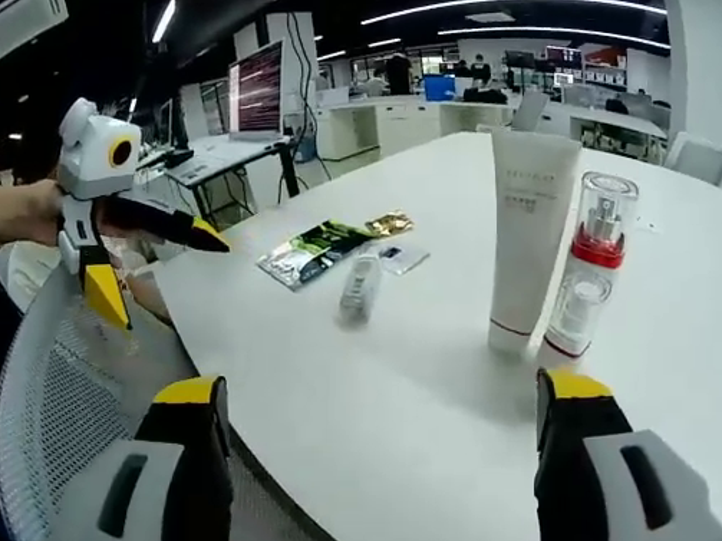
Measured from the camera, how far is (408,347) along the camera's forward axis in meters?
0.279

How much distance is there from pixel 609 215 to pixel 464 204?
399 millimetres

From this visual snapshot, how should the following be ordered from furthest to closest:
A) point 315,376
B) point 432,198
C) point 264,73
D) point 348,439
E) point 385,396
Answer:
point 264,73
point 432,198
point 315,376
point 385,396
point 348,439

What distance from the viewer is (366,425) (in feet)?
0.716

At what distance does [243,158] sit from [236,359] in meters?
0.458

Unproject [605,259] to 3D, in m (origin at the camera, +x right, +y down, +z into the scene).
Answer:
(0.146, -0.004, 0.140)

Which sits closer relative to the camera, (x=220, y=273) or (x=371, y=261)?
(x=371, y=261)

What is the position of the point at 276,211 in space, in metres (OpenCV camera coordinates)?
(-0.183, -0.124, 0.628)

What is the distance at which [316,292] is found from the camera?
0.375 meters

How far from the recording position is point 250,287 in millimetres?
403

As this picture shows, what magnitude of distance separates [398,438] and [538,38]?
639.0 cm

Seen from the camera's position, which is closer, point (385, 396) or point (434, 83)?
point (385, 396)

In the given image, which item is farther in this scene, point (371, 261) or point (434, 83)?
point (434, 83)

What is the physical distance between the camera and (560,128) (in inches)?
67.65

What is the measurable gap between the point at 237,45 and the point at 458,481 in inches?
214.97

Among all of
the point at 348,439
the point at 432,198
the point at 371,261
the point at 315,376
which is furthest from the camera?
the point at 432,198

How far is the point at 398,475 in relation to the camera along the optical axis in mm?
179

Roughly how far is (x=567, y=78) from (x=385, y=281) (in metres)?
5.345

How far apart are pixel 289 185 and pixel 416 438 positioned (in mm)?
824

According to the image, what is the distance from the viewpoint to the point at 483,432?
0.631 ft

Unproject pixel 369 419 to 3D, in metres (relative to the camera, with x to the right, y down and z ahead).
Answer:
(0.005, 0.120, 0.223)

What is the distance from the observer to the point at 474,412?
0.209 m

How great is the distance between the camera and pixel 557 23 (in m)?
3.142
